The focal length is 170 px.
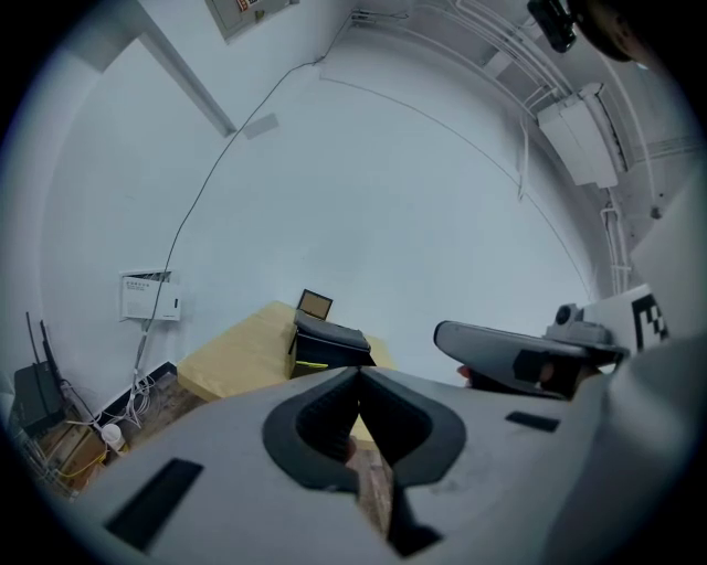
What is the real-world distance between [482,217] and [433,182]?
395 millimetres

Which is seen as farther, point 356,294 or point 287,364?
point 356,294

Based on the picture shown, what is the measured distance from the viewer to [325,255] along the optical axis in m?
0.788

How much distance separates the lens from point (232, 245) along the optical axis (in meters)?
0.724

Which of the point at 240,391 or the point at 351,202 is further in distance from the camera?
the point at 351,202

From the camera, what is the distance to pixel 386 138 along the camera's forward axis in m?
0.748

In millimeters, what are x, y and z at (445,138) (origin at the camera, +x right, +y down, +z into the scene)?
(574, -912, 780)

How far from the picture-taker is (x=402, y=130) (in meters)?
0.751

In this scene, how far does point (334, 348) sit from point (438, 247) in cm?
74.3

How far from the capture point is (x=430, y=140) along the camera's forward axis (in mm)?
773

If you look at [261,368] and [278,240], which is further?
[278,240]

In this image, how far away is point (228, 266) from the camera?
733 millimetres

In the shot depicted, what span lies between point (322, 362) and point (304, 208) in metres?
0.682

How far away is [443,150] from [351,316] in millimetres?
1126

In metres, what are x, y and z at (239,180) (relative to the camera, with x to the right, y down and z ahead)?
(-0.603, -0.532, 0.685)

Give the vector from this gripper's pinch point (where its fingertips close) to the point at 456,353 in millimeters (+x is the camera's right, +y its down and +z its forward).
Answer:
(64, -2, -7)

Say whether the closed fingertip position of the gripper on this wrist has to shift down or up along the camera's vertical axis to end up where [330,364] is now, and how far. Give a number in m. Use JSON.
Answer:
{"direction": "down", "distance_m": 0.197}

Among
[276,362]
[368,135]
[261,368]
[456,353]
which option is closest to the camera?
[456,353]

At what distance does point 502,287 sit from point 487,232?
40.1cm

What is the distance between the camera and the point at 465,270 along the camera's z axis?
0.882 meters

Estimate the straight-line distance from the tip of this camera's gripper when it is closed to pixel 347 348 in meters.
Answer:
0.405

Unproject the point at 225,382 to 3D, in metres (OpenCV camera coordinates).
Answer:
(-0.248, 0.193, 0.244)

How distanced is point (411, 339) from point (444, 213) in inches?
28.95

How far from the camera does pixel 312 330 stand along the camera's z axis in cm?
45.5

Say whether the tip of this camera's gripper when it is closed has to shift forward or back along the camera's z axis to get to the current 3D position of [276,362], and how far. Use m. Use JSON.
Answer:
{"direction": "forward", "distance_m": 0.266}

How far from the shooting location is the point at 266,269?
762 mm

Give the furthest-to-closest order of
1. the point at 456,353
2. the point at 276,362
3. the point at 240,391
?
the point at 276,362
the point at 240,391
the point at 456,353
